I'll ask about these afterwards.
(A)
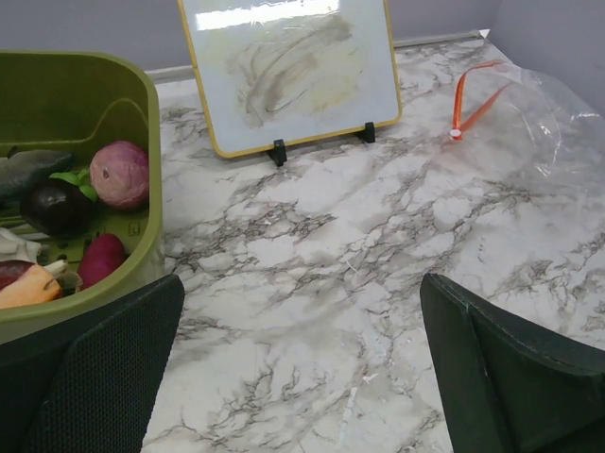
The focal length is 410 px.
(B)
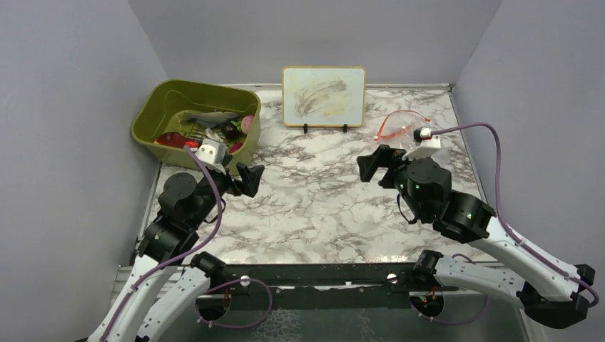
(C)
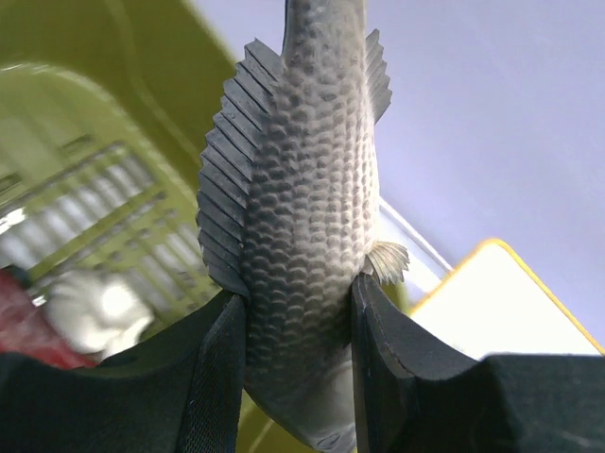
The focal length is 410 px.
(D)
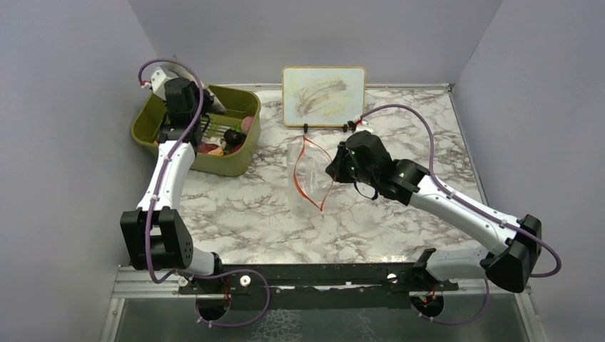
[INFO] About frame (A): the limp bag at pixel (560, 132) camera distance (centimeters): 68.0
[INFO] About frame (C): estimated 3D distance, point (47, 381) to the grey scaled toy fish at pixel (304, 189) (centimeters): 8.1
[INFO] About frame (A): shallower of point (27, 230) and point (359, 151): point (27, 230)
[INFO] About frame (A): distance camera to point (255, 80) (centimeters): 54.6
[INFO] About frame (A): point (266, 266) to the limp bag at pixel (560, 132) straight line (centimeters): 56.2
